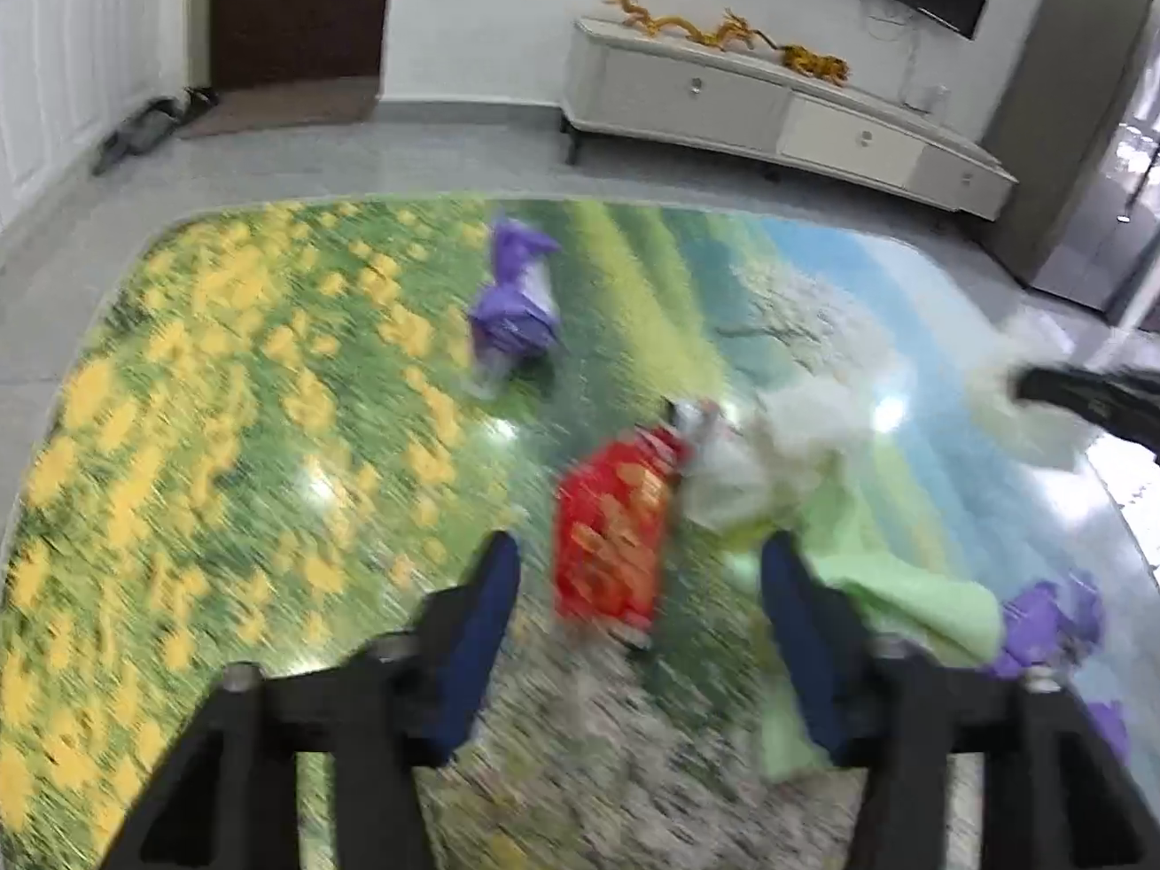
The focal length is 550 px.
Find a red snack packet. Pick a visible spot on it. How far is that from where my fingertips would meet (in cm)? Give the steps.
Where the fingertips would meet: pixel (639, 541), depth ≈ 13.1 cm
Red snack packet: pixel (614, 539), depth ≈ 15.4 cm
Ahead = object depth - fingertip depth = 15.4 - 13.1 = 2.3 cm
Right of the fingertips ≈ -0.7 cm
Down from the fingertips ≈ 0.6 cm
Straight-line distance = √(ahead² + right² + down²) = √(2.3² + (-0.7)² + 0.6²) = 2.5 cm
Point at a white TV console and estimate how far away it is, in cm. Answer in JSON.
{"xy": [782, 113], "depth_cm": 147.5}
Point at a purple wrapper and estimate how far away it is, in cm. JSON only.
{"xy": [512, 317], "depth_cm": 19.4}
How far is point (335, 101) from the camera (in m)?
1.574
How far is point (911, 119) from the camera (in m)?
1.622
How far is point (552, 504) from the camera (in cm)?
17.9
